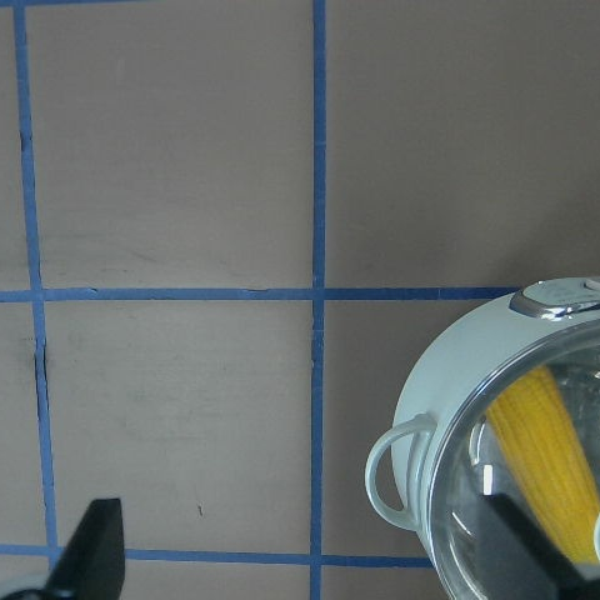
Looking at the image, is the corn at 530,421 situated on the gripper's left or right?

Right

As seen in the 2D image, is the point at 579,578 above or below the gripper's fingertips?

Below

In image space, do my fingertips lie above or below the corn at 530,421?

Below

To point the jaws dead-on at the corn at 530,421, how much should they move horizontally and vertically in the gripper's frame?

Right by 17.3 centimetres and down by 4.5 centimetres

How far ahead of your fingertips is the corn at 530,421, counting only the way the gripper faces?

Approximately 21.8 centimetres

